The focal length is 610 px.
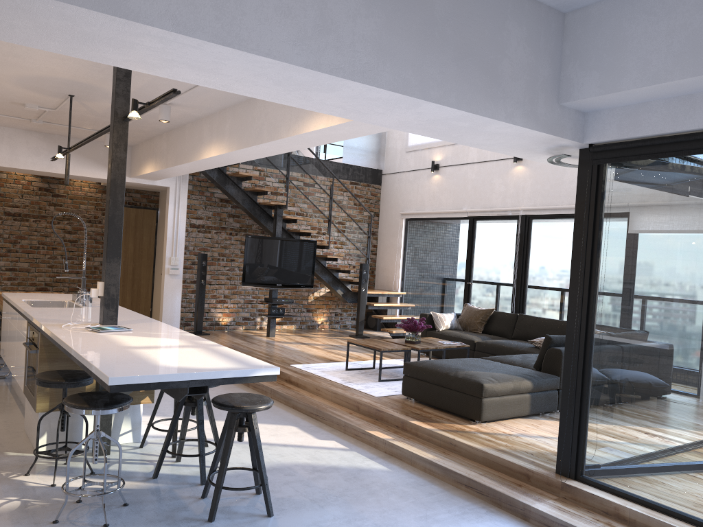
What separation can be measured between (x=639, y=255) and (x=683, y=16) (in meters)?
1.27

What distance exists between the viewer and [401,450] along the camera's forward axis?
14.8ft

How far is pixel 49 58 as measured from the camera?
4.71 meters

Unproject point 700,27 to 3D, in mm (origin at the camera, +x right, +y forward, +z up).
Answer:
(1640, 2860, 1155)

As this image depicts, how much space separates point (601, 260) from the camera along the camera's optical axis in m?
3.70

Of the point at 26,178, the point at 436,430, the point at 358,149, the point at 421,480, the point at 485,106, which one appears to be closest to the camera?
the point at 485,106

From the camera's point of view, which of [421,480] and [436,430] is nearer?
[421,480]

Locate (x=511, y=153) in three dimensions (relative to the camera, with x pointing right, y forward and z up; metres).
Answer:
(1.07, 4.10, 0.80)

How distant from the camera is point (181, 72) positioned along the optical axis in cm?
271

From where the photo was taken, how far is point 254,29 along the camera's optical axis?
2.39 m

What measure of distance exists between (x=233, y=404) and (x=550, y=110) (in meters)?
2.43

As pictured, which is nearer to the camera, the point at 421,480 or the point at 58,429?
the point at 58,429

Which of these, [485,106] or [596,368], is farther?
[596,368]

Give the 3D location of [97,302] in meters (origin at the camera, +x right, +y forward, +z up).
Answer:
(-2.40, 5.74, -0.28)

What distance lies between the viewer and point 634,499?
3.45m

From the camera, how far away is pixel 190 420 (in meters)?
4.63

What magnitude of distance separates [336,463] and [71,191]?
7580 mm

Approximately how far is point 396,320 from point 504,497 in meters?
6.27

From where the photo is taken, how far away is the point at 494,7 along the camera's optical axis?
315 centimetres

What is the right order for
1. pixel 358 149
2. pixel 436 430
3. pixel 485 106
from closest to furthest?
1. pixel 485 106
2. pixel 436 430
3. pixel 358 149

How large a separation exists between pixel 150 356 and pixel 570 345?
249 centimetres

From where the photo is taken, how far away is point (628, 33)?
3.16m

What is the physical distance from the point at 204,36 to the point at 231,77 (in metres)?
0.47
